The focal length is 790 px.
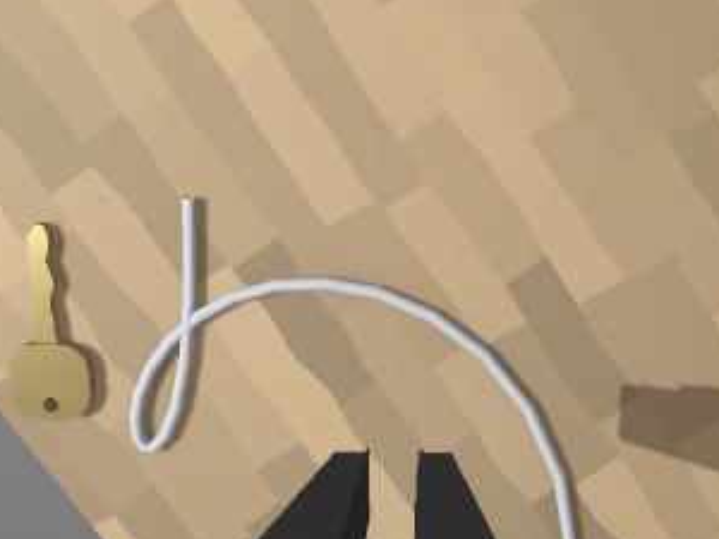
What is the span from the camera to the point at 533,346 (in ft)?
0.666

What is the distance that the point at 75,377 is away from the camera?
0.215 metres

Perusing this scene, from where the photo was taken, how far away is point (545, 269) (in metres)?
0.198

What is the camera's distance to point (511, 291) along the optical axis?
0.656ft

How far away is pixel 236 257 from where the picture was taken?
20.6 cm

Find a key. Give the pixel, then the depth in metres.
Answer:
(49, 350), 0.214 metres

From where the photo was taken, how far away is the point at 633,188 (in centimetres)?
19.0

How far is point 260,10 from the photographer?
0.190 meters

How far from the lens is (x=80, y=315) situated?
215 mm
